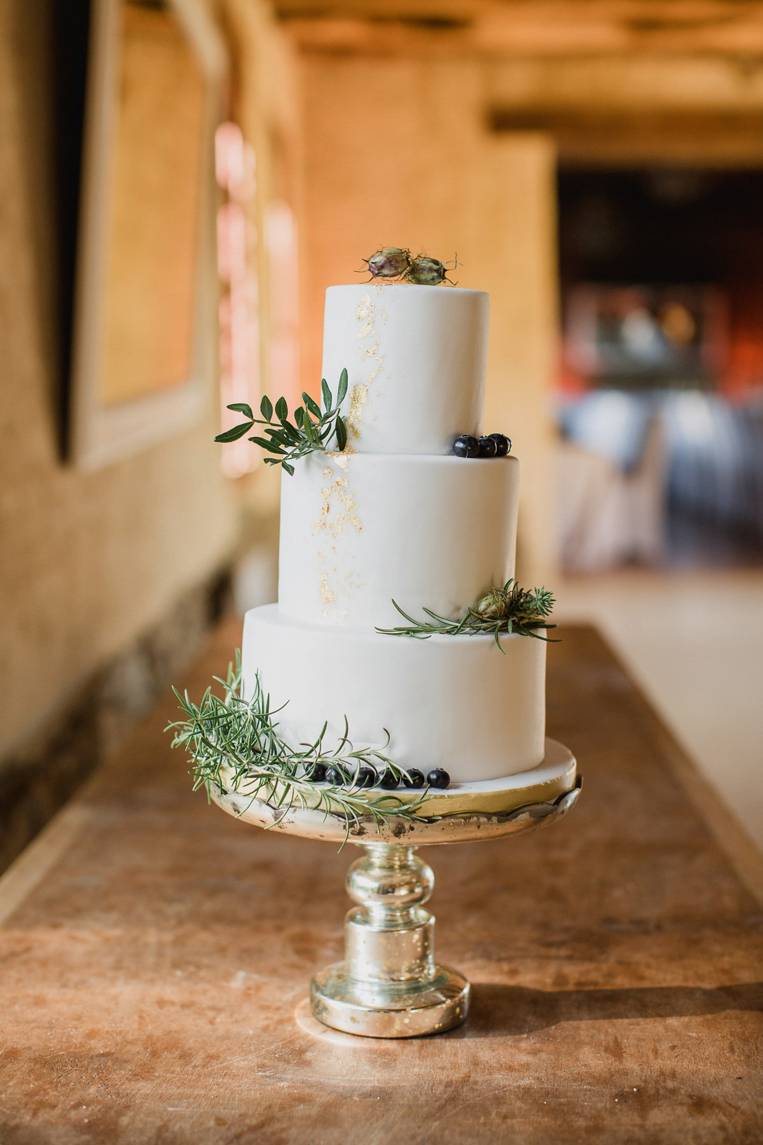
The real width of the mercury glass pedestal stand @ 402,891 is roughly 0.30 meters.
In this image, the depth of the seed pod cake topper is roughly 1.33 meters.
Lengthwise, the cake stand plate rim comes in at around 0.27 meters.
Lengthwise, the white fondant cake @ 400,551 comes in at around 0.38 meters.
